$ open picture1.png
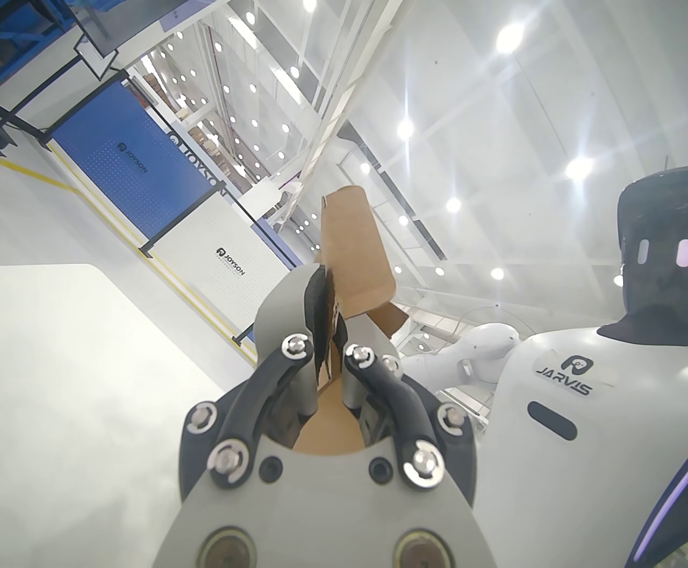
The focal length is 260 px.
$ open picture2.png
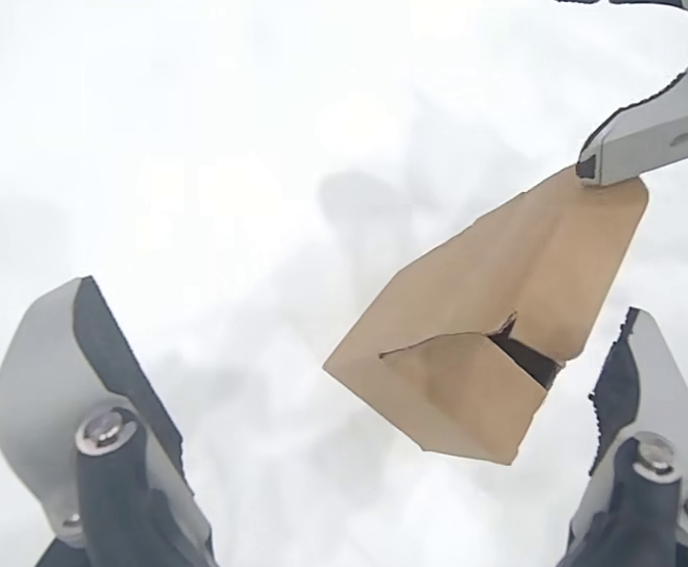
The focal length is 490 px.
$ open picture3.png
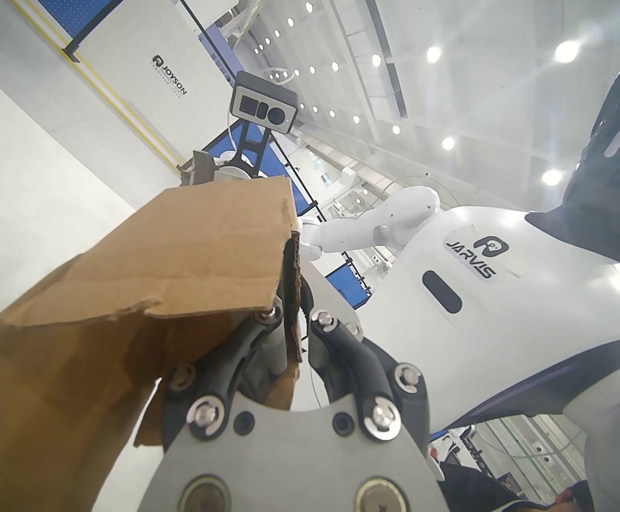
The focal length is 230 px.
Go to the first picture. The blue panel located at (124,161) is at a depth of 254 cm.
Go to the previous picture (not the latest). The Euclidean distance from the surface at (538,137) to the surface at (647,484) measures 35 cm.
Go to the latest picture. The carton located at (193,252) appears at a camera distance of 9 cm.
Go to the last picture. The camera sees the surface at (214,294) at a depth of 7 cm.
